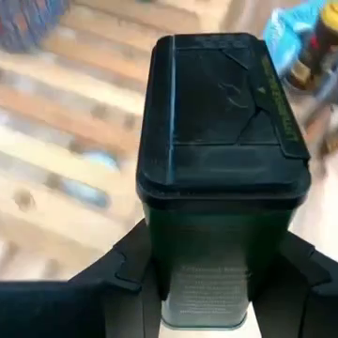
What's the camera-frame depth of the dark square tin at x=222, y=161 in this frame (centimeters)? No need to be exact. Around 6 cm.
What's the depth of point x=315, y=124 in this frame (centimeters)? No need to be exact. Around 42 cm.
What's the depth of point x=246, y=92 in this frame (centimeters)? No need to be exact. Around 7 cm.
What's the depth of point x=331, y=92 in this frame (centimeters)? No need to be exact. Around 45 cm.
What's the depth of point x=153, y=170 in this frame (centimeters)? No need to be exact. Around 6 cm.
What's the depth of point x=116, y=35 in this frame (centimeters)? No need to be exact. Around 23 cm.
